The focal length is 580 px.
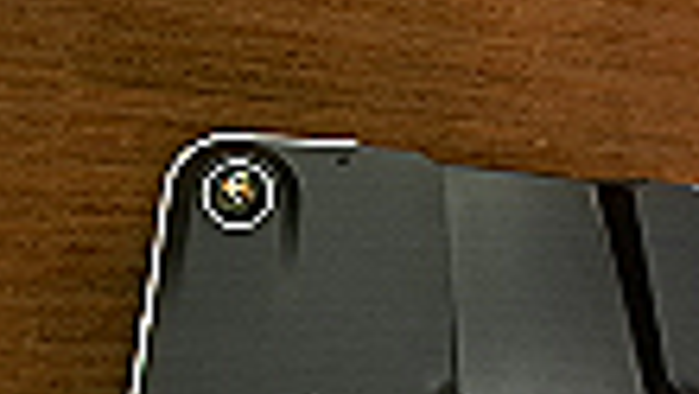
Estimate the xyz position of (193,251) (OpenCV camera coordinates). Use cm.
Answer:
(-11.3, 3.9, 43.8)

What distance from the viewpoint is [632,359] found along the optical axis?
1.638ft

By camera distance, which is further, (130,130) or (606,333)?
(130,130)

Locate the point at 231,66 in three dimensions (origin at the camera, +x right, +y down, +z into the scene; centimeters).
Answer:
(-15.4, -17.3, 77.4)

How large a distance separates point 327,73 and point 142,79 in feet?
0.760

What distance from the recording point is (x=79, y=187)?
704mm

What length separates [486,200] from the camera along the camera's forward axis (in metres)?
0.535

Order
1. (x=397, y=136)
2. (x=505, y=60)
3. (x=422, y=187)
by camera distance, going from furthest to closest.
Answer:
(x=505, y=60)
(x=397, y=136)
(x=422, y=187)

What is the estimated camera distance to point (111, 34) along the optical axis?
0.752 m

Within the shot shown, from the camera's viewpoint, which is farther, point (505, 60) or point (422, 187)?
point (505, 60)

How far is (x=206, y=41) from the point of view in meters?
0.773

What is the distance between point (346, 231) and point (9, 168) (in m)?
0.453

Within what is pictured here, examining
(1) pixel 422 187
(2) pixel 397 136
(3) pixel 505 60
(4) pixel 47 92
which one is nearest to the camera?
(1) pixel 422 187

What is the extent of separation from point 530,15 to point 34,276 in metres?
0.719

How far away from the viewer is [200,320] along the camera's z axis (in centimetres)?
42.6

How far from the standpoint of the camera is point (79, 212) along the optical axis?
0.697m

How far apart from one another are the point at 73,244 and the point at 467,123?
52.0 cm

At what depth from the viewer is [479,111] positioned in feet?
2.743

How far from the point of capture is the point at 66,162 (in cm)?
70.8

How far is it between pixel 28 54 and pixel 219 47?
0.221m

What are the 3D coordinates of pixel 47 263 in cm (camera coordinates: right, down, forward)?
(-33.2, 7.3, 67.4)

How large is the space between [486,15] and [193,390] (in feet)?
2.102

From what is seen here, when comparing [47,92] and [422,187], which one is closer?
[422,187]
